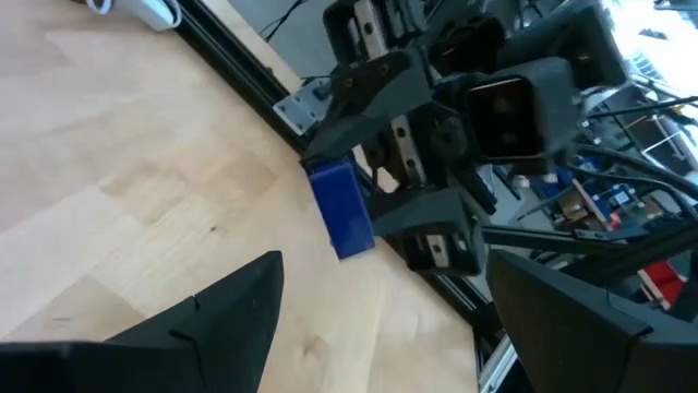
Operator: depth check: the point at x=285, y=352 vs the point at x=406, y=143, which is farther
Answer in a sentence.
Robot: Looking at the point at x=285, y=352 and the point at x=406, y=143, the one further back is the point at x=285, y=352.
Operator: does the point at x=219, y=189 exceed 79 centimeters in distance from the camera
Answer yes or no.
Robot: No.
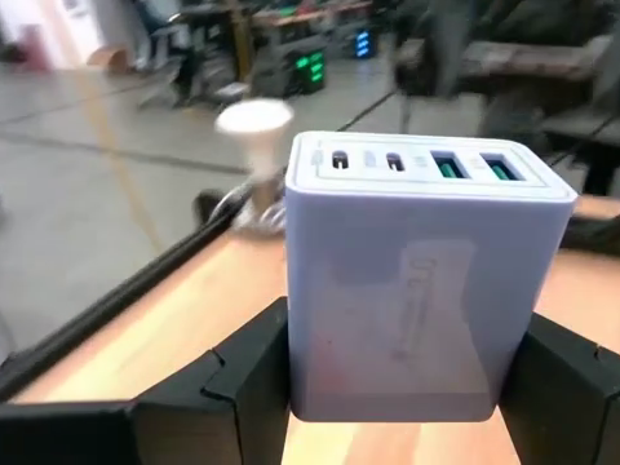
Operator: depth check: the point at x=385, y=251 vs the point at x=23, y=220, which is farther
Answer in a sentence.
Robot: Looking at the point at x=385, y=251 and the point at x=23, y=220, the one further back is the point at x=23, y=220.
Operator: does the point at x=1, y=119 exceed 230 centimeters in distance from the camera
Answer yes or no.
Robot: Yes.
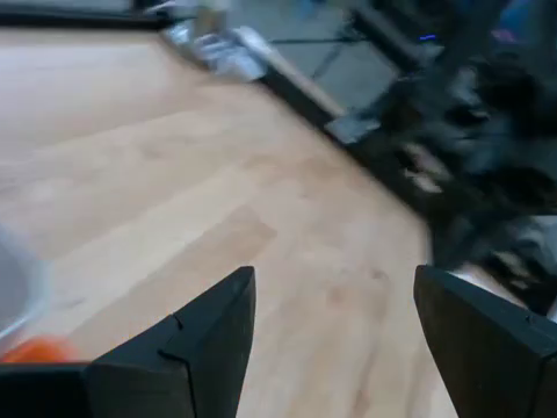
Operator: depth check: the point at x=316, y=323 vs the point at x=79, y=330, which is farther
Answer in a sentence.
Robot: Looking at the point at x=316, y=323 and the point at x=79, y=330, the one further back is the point at x=316, y=323.
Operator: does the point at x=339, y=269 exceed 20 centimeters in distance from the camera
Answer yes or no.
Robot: Yes.
